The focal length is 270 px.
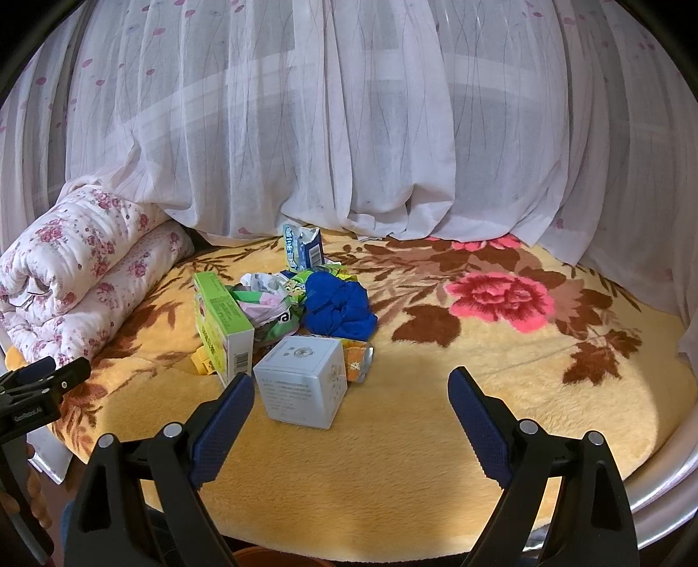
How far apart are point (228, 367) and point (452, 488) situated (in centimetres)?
23.5

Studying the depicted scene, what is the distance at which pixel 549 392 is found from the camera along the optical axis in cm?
21.8

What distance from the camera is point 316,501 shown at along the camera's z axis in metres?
0.165

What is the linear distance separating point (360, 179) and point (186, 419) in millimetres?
555

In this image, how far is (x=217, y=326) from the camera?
256 millimetres

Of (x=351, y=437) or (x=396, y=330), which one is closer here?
(x=351, y=437)

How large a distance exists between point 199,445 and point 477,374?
28.5 centimetres

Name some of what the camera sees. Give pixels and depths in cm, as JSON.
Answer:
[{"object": "white cube box", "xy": [301, 387], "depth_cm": 20.4}, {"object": "yellow floral blanket", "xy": [393, 458], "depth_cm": 19.3}, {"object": "blue cloth", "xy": [338, 312], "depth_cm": 33.1}]

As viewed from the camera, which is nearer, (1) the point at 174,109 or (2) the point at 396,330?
(2) the point at 396,330

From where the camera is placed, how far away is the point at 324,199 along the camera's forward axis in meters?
0.573

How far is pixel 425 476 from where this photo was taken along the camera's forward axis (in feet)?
0.570

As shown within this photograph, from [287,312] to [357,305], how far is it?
93 millimetres

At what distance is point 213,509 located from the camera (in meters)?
0.158

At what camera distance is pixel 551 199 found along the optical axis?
0.494 meters

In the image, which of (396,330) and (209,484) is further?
(396,330)

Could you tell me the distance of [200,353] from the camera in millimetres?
313

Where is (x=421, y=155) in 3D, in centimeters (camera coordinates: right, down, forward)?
(15.2, -31.9, 50.3)

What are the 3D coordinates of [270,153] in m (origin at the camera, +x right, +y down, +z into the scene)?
(-0.186, -0.344, 0.530)
